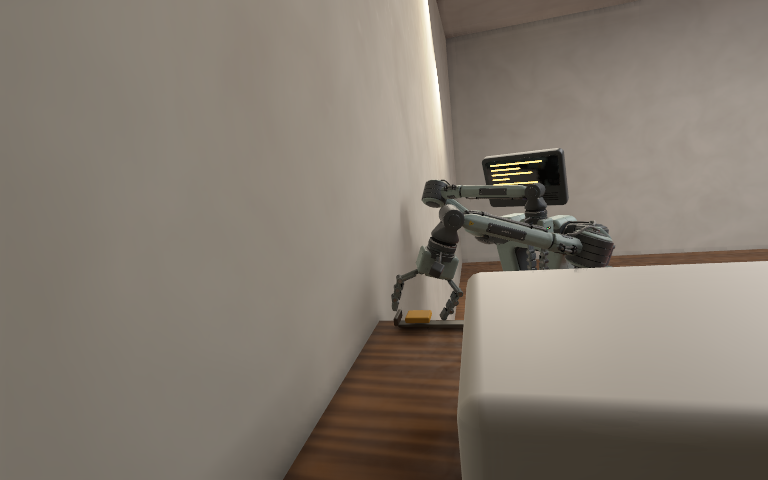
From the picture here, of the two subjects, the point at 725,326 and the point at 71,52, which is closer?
the point at 71,52

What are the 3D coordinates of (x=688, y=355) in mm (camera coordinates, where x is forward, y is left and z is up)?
(262, -215, -82)

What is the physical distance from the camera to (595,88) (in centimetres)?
430.5

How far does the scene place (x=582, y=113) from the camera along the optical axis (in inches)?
172.69

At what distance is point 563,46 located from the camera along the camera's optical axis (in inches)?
169.15

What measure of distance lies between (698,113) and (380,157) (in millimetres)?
4788

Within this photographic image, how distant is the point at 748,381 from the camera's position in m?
0.228

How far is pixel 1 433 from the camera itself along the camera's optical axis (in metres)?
0.206

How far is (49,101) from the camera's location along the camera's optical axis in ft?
0.788

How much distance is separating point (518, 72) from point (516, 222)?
4.342 meters

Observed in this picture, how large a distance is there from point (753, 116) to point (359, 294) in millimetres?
5358

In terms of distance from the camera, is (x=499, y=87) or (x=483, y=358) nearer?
(x=483, y=358)

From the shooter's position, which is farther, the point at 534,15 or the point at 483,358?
the point at 534,15

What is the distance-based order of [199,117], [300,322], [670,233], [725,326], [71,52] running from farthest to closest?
[670,233]
[300,322]
[199,117]
[725,326]
[71,52]

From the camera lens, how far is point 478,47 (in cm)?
450.5

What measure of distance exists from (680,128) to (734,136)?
53.6cm

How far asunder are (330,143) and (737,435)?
650 mm

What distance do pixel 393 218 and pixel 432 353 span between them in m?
0.526

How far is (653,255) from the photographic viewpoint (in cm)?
444.3

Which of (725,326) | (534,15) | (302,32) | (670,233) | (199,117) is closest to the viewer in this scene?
(725,326)

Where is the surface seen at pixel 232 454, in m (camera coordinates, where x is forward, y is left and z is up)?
(0.387, 0.158, -0.223)

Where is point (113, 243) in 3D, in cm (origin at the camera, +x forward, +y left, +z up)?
(27.6, 20.1, -0.3)

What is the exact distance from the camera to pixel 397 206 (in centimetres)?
125.1
